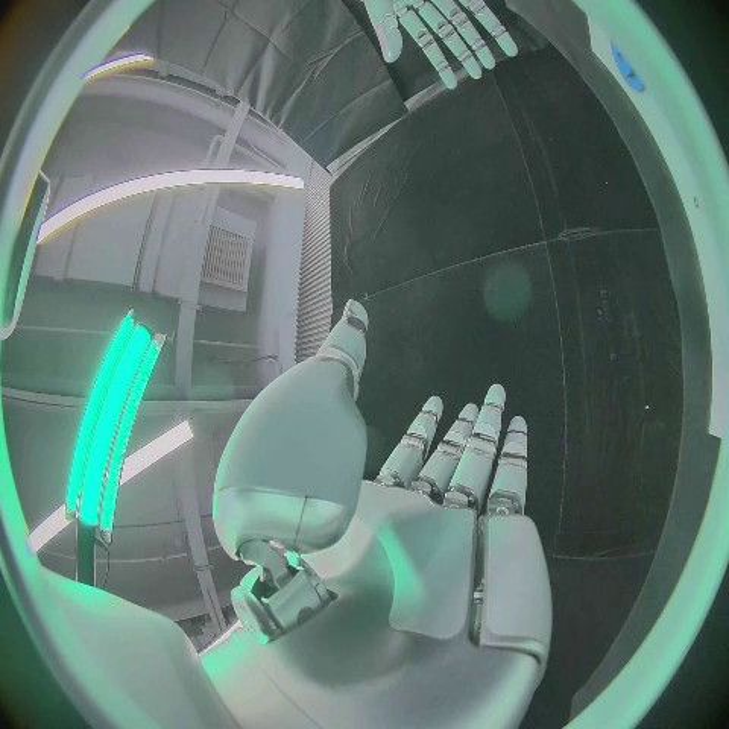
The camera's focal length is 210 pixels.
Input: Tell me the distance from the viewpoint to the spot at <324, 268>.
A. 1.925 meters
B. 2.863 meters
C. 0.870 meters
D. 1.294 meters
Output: D
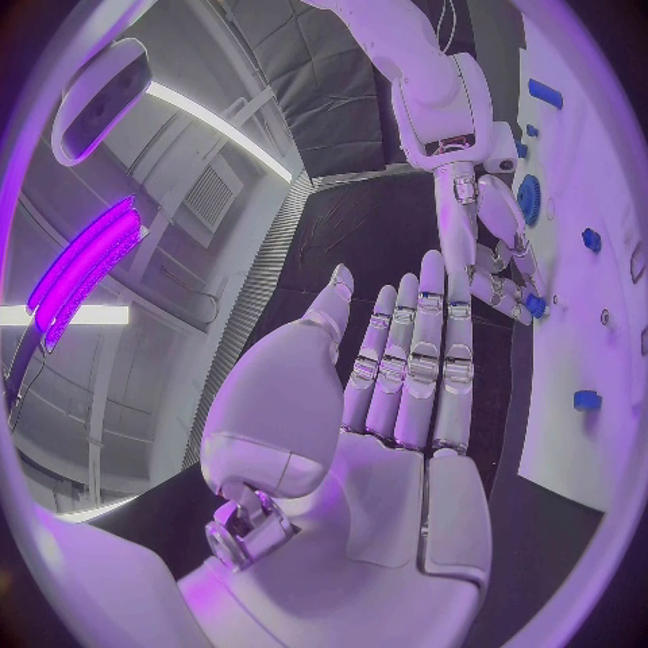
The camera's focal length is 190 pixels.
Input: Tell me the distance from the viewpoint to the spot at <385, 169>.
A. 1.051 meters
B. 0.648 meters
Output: A
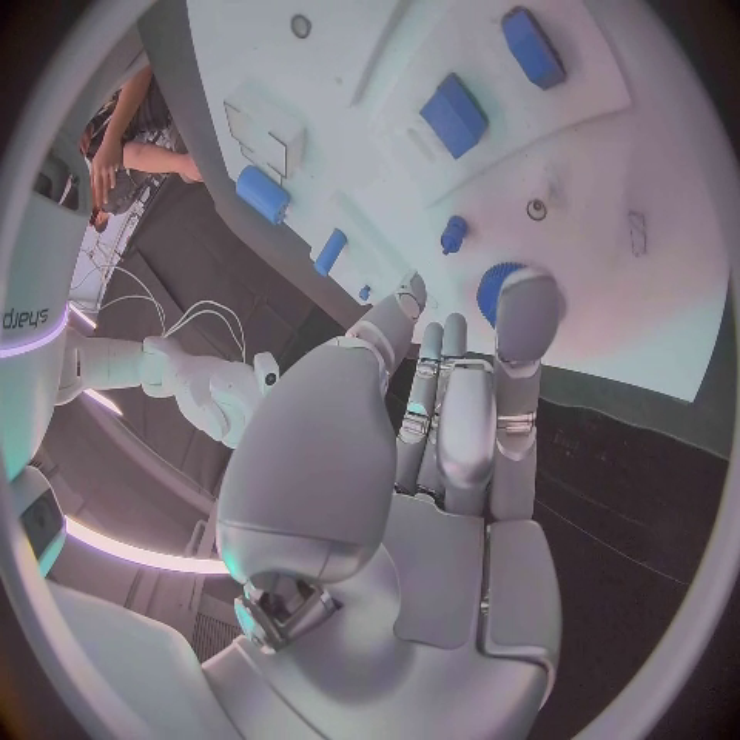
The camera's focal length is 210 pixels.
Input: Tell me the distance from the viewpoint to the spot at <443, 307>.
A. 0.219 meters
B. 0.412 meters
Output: A
